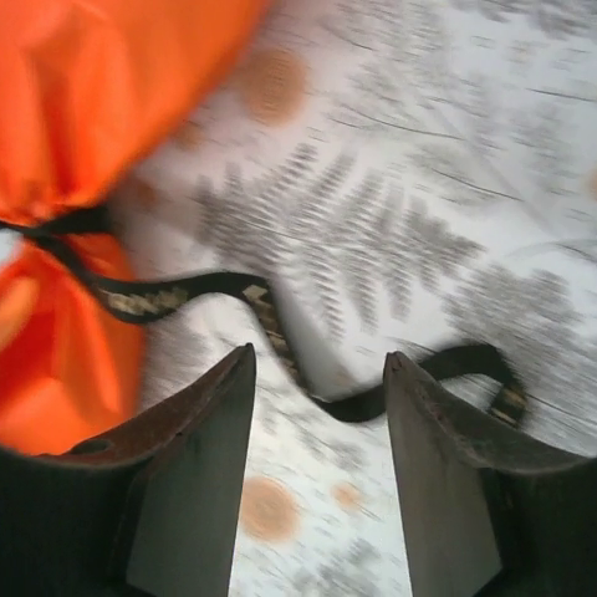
* **the narrow black fabric ribbon at (141,304) L-R distance from jaws:** 91 mm left
* **left or right from the gripper to the orange paper at (61,90):** left
* **TCP advance needed to reach the orange paper at (61,90):** 125 mm
* **the narrow black fabric ribbon at (141,304) forward distance from tips along the tool axis:** 74 mm
